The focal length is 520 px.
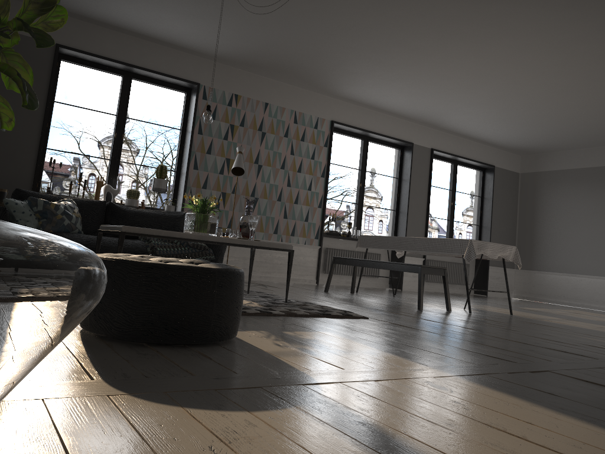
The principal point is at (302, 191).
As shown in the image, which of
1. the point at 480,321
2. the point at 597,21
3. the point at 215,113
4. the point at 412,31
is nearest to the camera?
the point at 480,321

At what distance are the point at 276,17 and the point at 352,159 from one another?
4274cm

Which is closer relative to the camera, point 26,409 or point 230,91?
point 26,409

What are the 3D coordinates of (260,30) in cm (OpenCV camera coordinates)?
(-49, -190, 617)

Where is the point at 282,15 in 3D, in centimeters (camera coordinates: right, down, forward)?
(-22, -192, 573)

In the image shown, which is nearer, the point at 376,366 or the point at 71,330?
the point at 71,330

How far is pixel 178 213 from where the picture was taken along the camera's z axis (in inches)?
233

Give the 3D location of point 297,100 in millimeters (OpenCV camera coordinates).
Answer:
(-78, -1401, 8098)

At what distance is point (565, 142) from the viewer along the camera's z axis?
974cm

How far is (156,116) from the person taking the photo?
38.4 m

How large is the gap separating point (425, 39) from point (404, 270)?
2619mm

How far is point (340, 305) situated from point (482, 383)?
2923 mm

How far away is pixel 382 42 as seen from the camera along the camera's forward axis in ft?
20.2

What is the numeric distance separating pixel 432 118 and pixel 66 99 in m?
32.1

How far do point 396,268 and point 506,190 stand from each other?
6.12 metres

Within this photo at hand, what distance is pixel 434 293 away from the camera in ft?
30.2

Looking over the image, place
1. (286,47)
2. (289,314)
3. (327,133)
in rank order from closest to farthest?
(289,314) → (286,47) → (327,133)

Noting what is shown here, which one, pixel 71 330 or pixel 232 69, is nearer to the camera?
pixel 71 330

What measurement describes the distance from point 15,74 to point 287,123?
20.6ft

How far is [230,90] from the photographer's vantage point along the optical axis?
747 cm

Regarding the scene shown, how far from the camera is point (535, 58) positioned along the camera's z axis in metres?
6.17

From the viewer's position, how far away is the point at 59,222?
15.8 ft

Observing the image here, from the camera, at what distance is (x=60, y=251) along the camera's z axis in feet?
1.63
